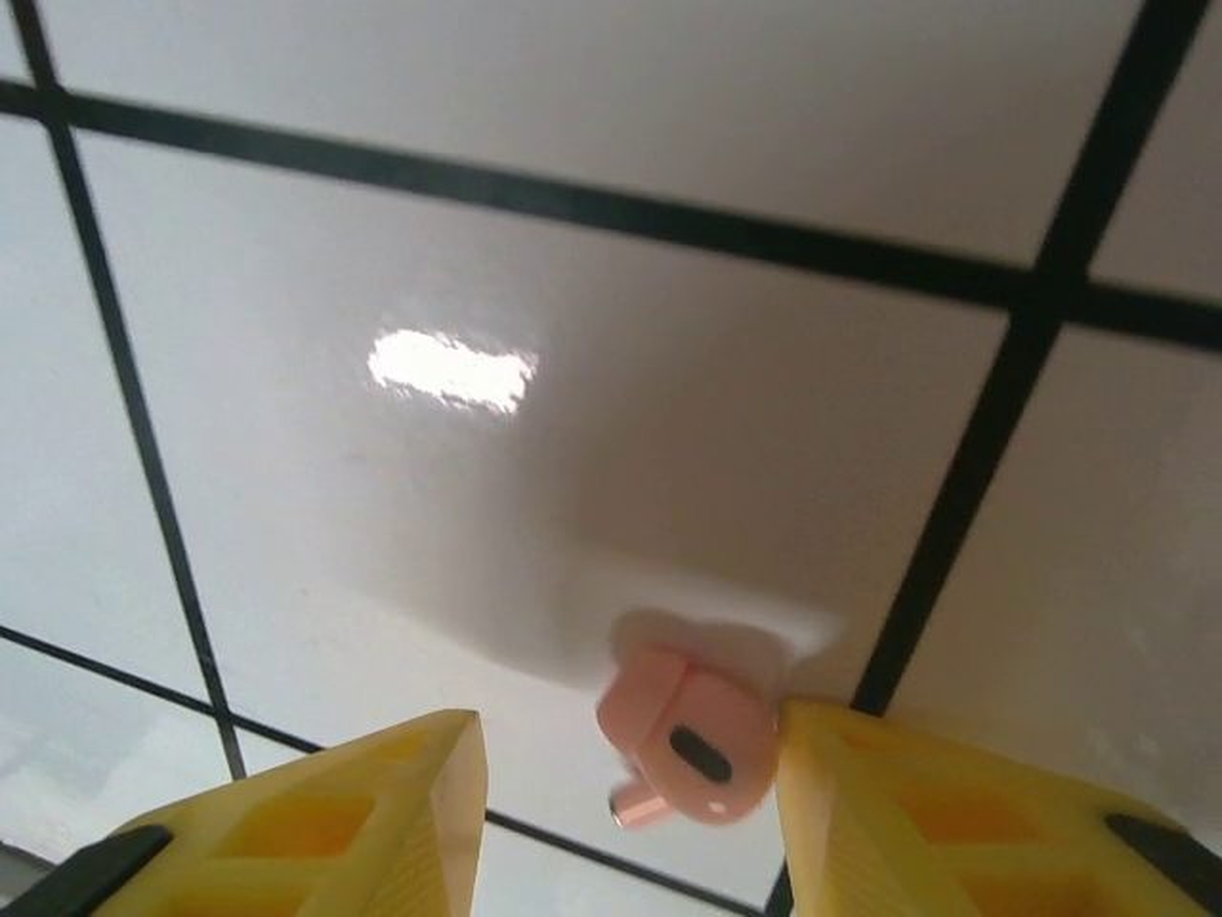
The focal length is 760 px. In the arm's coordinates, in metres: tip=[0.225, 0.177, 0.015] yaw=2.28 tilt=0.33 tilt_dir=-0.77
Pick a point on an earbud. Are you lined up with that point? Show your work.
Earbud: pixel (686, 746)
Where the gripper would land: (627, 744)
Error right in the picture: about 0.008 m
Error up in the picture: about 0.003 m
Picture right, in the arm's axes = (cos(yaw), sin(yaw)) = (cos(2.28), sin(2.28)) = (-0.651, 0.759)
Picture up, in the arm's axes = (-sin(yaw), cos(yaw)) = (-0.759, -0.651)
Move = error right * picture right + error up * picture up = 0.008 * (-0.651, 0.759) + 0.003 * (-0.759, -0.651) = (-0.007, 0.004) m
Target = tip + move = (0.225, 0.177) + (-0.007, 0.004) = (0.218, 0.181) m
Length of the move = sqrt((-0.007)^2 + 0.004^2) = 0.008 m
Lined up (within 0.02 m)? 0.008 < 0.02, so yes
